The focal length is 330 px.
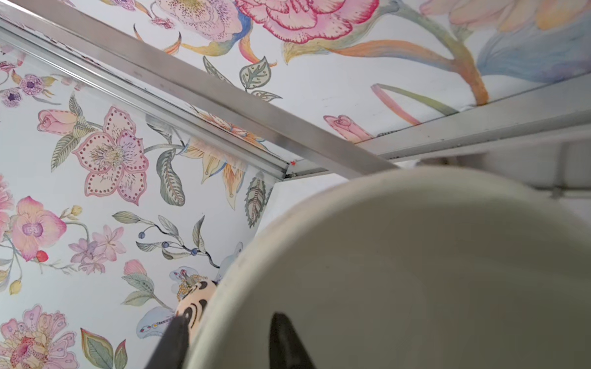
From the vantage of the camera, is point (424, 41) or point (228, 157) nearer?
point (424, 41)

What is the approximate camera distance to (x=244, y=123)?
0.14 m

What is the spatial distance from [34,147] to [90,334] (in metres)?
0.34

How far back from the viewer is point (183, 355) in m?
0.08

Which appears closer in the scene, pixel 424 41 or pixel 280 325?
pixel 280 325

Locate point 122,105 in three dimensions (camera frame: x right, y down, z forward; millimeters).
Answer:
(-341, -144, 583)

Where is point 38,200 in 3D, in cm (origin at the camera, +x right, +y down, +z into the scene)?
(-47.1, 3.1, 52.8)

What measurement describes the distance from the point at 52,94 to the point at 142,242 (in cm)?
32.0

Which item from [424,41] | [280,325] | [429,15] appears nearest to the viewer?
[280,325]

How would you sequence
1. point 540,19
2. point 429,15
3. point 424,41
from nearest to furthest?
point 540,19 → point 429,15 → point 424,41

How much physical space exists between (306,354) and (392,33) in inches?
8.66

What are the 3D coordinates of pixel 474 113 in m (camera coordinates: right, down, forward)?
(0.129, -0.052, 0.274)

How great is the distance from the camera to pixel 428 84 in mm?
278

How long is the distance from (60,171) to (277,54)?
0.48 meters

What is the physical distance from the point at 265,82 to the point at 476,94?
0.21 meters

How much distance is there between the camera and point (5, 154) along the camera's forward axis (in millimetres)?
508

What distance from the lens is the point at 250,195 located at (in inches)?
26.45

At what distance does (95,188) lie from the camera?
0.56m

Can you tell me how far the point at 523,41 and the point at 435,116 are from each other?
108mm

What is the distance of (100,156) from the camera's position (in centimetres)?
56.9

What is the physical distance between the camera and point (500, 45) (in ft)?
0.72

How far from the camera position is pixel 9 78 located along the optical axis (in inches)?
20.02

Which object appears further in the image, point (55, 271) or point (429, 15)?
point (55, 271)
